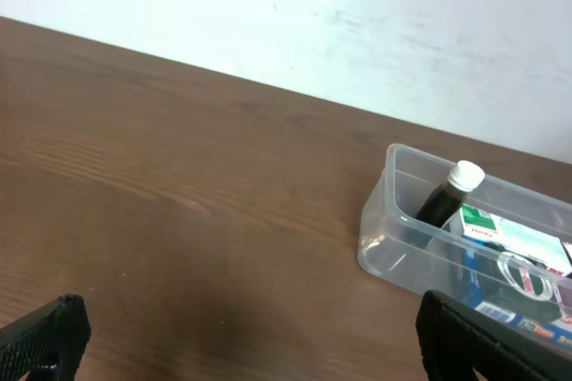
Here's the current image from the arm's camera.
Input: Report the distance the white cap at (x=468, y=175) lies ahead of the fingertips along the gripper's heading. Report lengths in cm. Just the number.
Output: 25.9
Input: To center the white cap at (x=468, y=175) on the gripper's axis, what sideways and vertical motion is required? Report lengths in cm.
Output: right by 23.3 / down by 7.4
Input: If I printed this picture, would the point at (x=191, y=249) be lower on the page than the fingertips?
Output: no
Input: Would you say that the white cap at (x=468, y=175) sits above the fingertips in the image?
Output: yes
